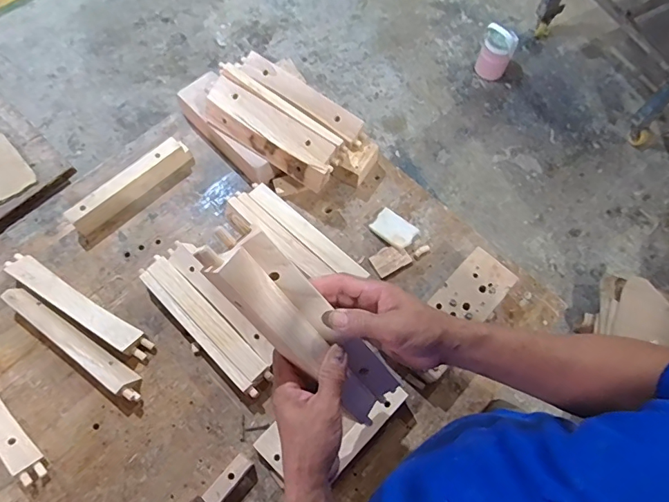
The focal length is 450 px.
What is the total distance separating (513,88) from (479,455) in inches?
73.85

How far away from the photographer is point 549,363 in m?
0.443

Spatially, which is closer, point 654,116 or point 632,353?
point 632,353

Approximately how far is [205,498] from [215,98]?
2.039 ft

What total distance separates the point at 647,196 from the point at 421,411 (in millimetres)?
1630

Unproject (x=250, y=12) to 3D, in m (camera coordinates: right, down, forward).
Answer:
(-0.388, -1.101, 2.098)

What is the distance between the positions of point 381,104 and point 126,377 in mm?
1588

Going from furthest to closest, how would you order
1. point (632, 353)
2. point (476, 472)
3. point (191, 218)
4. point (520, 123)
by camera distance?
point (520, 123) → point (191, 218) → point (632, 353) → point (476, 472)

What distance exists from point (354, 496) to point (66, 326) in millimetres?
501

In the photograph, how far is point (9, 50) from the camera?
6.370 ft

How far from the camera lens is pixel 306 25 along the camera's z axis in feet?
6.853

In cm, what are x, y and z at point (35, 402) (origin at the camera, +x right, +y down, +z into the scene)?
(-44.7, 22.7, 66.8)

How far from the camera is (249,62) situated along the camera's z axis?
81.3cm

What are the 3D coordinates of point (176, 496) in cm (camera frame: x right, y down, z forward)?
(-22.1, 34.3, 62.3)

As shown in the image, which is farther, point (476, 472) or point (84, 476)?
point (84, 476)

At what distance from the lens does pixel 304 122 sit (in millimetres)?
770

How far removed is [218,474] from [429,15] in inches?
83.04

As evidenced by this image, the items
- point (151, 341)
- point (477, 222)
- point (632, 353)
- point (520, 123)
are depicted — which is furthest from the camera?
point (520, 123)

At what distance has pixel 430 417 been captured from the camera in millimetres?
672

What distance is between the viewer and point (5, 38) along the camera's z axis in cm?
196.1

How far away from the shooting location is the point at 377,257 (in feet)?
2.499

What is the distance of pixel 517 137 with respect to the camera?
73.06 inches

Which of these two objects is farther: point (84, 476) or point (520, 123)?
point (520, 123)
